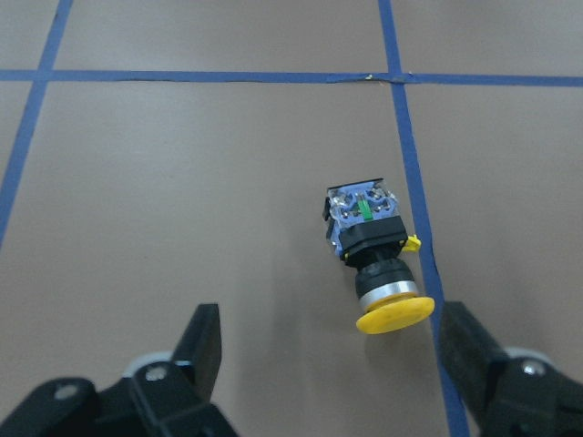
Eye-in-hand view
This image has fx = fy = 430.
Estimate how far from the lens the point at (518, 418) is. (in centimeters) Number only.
8.0
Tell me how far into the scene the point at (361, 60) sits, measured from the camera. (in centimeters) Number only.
31.1
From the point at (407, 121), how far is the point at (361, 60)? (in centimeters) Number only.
6.1
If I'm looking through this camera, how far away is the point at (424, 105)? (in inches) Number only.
11.6
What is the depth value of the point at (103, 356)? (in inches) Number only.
8.3
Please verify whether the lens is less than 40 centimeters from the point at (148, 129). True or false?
True
